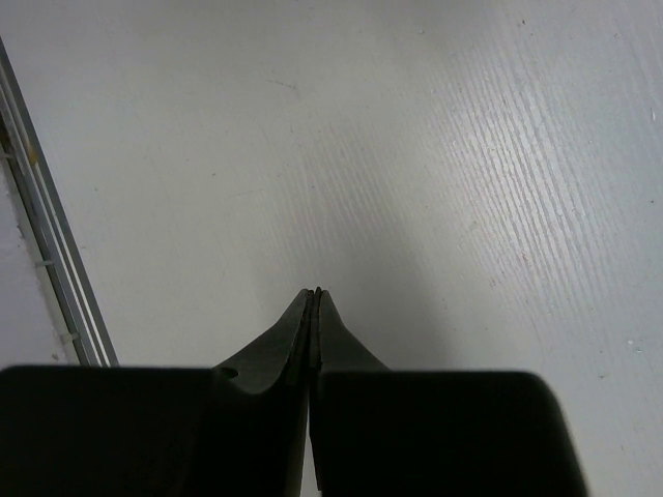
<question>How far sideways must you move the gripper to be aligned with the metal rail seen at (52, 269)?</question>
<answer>left: 220 mm</answer>
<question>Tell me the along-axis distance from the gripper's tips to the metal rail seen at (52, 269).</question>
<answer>112 mm</answer>
